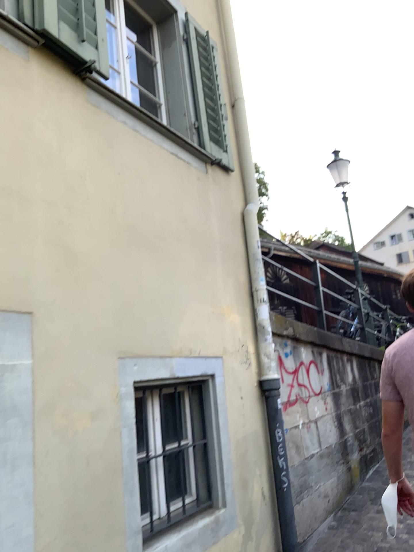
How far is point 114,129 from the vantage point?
257cm

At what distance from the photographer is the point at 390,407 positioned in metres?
2.01

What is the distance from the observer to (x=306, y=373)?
4.43 meters

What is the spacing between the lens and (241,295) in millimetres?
3496

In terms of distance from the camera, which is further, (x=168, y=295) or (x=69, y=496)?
(x=168, y=295)

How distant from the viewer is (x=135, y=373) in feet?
7.78

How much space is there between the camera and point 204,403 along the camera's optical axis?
296 cm

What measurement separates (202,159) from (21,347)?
2.10 metres

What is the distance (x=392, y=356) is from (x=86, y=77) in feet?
6.61

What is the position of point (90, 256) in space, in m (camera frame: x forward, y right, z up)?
(2.20, -0.56, 0.08)

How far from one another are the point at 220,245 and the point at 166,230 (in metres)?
0.68

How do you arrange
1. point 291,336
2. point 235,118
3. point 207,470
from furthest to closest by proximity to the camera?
1. point 291,336
2. point 235,118
3. point 207,470

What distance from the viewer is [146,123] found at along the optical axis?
282cm

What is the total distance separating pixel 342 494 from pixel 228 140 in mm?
3682

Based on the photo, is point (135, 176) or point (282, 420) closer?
point (135, 176)

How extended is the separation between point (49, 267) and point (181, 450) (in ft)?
4.77

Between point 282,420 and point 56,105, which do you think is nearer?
point 56,105

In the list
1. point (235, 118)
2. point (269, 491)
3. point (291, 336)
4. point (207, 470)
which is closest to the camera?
point (207, 470)

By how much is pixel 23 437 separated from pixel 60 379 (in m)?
0.27

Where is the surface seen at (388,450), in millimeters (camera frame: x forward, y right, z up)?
(2041, 794, -776)

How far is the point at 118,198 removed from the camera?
97.5 inches

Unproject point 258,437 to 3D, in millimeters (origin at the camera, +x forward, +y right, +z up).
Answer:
(3217, 354, -1134)

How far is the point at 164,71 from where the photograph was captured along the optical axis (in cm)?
346
